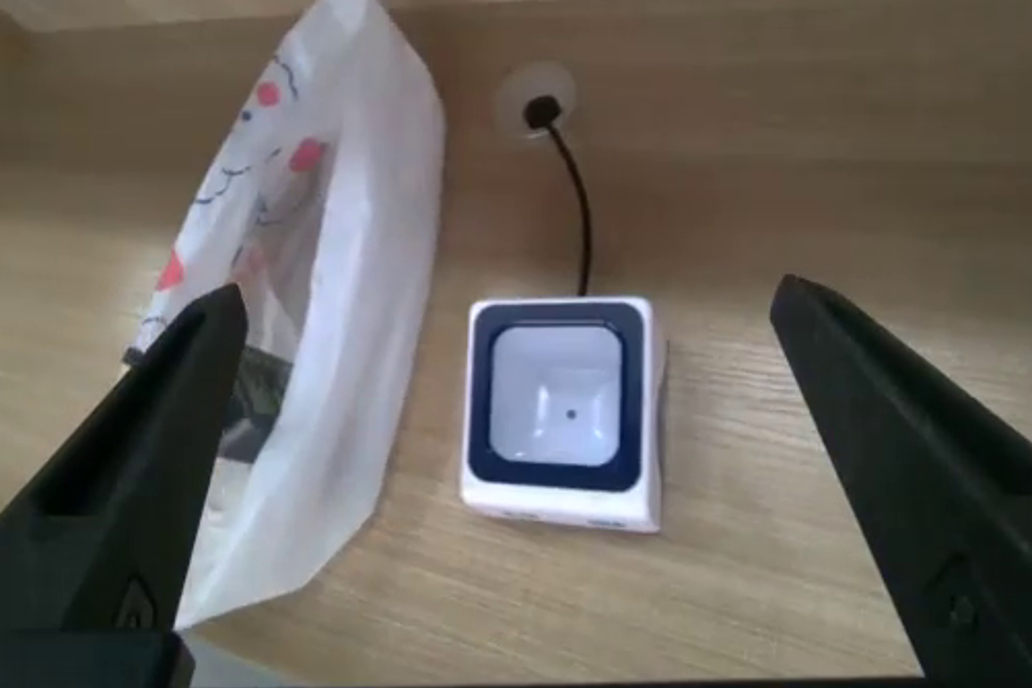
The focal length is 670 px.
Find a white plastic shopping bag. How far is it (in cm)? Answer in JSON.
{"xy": [336, 258], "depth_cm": 37.3}
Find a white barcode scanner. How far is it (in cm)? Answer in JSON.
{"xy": [565, 413], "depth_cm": 32.4}
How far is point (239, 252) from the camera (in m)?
0.448
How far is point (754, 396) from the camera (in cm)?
35.3
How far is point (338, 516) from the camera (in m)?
0.404
